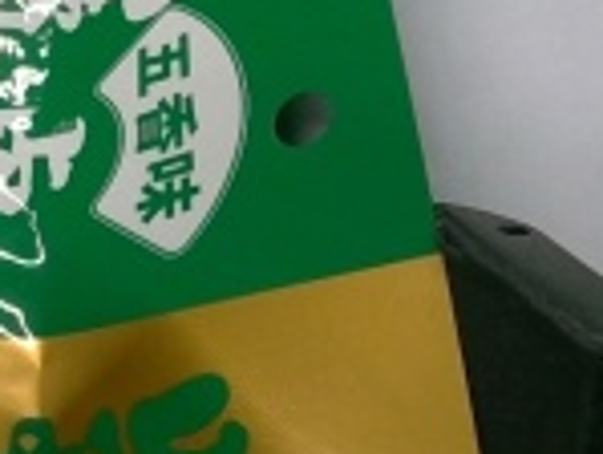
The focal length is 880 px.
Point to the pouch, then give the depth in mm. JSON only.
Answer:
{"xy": [70, 208], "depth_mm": 123}

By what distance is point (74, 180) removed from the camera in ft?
0.412

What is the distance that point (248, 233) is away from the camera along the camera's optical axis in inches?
4.41

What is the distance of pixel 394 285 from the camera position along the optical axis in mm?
89

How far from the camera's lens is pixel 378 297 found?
0.091 meters

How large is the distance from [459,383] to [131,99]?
69 mm

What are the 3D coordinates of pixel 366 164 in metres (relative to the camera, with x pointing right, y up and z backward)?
(0.007, 0.008, -0.112)

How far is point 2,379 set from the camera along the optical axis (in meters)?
0.101

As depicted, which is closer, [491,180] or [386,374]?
[386,374]

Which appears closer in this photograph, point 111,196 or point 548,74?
point 111,196

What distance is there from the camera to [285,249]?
0.110 m

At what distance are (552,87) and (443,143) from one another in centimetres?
1.9

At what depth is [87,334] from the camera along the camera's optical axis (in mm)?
111

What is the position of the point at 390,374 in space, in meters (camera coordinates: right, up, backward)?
(0.008, -0.014, -0.090)

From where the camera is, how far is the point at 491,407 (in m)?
0.087

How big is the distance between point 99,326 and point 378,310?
0.129ft

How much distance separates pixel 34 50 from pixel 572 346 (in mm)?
98

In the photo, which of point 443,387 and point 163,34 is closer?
point 443,387
